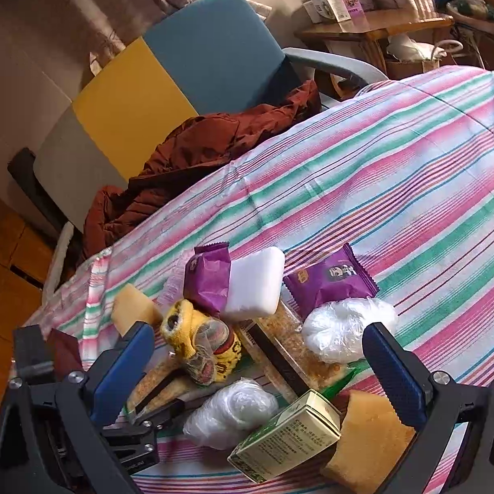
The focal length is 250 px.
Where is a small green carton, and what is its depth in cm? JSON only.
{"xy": [307, 427], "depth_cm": 11.2}
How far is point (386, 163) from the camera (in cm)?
23.9
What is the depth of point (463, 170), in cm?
18.6
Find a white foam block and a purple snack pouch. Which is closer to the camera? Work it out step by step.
White foam block: pixel (255, 274), depth ≈ 19.7 cm
Purple snack pouch: pixel (336, 278), depth ≈ 17.4 cm
Depths: 17.4 < 19.7
Closer to the camera: purple snack pouch
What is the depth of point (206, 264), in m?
0.197
